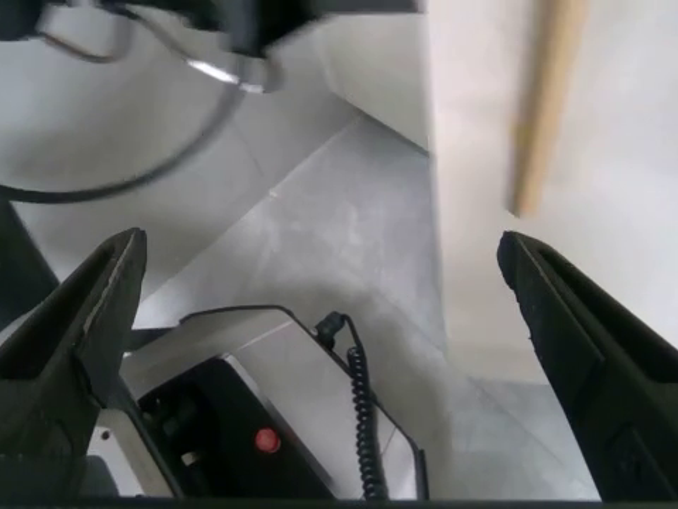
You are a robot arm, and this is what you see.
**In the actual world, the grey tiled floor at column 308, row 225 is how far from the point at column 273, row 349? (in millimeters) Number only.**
340

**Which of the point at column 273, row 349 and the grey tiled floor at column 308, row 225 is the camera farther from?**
grey tiled floor at column 308, row 225

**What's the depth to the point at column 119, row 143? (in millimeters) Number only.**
708

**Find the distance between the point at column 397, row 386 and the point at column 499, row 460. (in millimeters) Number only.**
168

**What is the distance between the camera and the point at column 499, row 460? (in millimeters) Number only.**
658

